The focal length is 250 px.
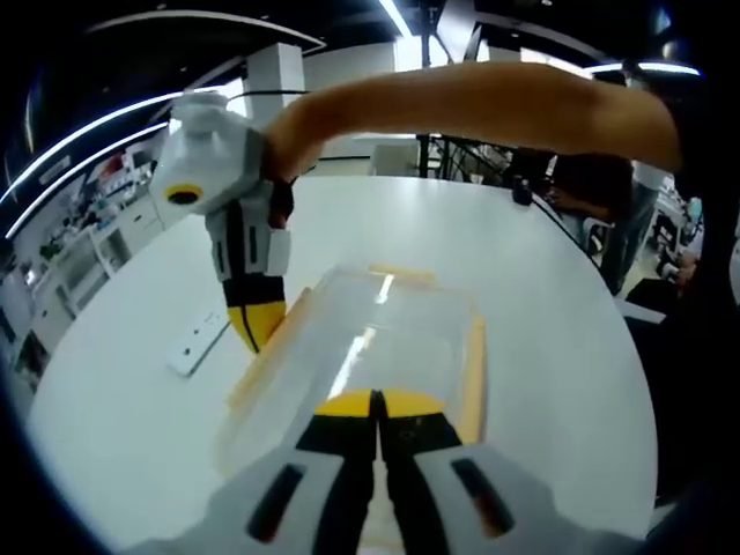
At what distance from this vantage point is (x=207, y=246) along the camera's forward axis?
0.460 meters

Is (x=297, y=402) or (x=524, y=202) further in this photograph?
(x=524, y=202)

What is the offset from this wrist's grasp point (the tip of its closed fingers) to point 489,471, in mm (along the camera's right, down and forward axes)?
(35, 5, -77)

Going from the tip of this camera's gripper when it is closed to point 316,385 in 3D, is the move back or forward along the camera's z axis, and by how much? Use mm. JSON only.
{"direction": "forward", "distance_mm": 88}

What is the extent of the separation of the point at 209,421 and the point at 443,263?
0.368 m

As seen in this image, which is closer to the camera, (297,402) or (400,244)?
(297,402)

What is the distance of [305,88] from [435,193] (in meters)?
5.122

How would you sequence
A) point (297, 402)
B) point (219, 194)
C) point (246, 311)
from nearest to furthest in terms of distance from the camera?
point (219, 194), point (246, 311), point (297, 402)

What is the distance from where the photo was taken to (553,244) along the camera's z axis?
1.295 feet

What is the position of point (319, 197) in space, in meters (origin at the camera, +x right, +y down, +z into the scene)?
(-0.149, -0.215, 0.626)

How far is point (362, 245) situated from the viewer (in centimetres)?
40.8

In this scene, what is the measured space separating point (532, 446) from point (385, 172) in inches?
96.73

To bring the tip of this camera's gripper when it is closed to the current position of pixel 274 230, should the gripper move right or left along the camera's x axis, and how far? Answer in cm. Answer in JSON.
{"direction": "left", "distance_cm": 6.6}

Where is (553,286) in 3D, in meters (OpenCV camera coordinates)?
(0.272, 0.015, 0.300)

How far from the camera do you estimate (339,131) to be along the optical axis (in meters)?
0.167

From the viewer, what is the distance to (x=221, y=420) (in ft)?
0.572

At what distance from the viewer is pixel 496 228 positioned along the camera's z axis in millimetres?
445

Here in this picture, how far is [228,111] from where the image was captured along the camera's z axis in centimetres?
10.9

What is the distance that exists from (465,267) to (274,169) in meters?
0.290

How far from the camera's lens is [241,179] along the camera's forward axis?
5.23 inches

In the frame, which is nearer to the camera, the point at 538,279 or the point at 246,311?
the point at 246,311

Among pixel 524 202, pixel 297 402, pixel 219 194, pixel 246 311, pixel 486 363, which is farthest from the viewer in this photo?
pixel 524 202

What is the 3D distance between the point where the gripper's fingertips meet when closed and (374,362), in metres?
0.113

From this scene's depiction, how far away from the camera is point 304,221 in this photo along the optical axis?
506 millimetres

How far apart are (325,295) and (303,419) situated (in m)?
0.165

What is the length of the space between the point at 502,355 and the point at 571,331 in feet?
0.386

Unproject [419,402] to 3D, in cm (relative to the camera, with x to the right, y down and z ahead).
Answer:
(1.9, 5.3, 9.2)
